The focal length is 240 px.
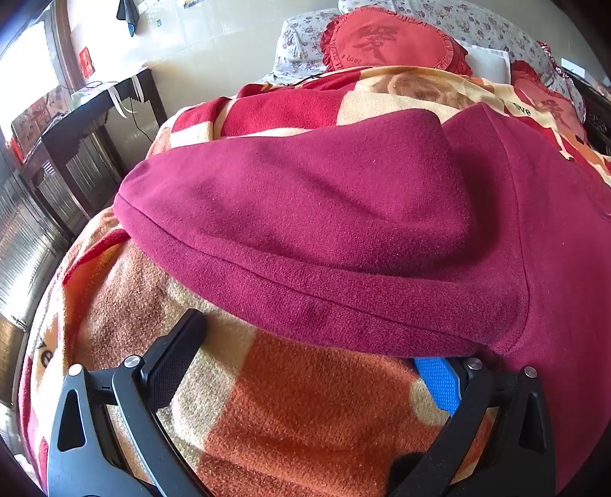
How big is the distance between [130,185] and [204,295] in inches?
8.34

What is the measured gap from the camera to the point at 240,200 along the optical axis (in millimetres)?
128

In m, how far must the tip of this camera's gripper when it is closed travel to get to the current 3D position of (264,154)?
0.104

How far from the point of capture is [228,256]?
0.311ft

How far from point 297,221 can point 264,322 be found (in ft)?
0.158

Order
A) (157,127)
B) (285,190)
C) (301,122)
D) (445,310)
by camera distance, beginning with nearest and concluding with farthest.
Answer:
(445,310)
(285,190)
(301,122)
(157,127)

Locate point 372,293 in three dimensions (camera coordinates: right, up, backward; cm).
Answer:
(2.4, -1.5, -7.6)

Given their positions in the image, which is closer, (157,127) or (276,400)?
(276,400)

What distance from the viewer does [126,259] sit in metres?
0.119

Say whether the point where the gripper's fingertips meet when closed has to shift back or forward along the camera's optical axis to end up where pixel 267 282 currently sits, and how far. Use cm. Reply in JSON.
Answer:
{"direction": "back", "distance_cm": 4.5}

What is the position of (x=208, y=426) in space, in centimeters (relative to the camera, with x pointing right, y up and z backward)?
(-4.0, -7.5, -7.3)

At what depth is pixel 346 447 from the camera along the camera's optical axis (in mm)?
67

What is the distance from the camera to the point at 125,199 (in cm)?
18.9

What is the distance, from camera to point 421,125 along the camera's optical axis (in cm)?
9.0

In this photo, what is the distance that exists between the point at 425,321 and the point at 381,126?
0.091m

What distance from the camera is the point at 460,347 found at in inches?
2.57

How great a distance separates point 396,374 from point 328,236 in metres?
0.066

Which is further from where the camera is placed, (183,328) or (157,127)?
(157,127)

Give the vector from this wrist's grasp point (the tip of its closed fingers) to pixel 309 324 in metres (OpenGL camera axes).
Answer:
(0.003, 0.009, 0.053)

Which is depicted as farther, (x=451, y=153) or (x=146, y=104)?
(x=146, y=104)

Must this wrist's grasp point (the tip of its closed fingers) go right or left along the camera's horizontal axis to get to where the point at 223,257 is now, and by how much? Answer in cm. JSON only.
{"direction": "left", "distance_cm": 3.3}

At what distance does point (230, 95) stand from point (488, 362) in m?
1.442

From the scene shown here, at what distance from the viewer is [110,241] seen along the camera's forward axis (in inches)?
5.05

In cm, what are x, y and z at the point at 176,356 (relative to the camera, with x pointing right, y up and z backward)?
(-4.9, -4.2, -7.7)

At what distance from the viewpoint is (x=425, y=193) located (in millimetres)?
92

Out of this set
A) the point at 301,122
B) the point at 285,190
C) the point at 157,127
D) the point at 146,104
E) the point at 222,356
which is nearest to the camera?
the point at 222,356

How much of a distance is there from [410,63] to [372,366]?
628 millimetres
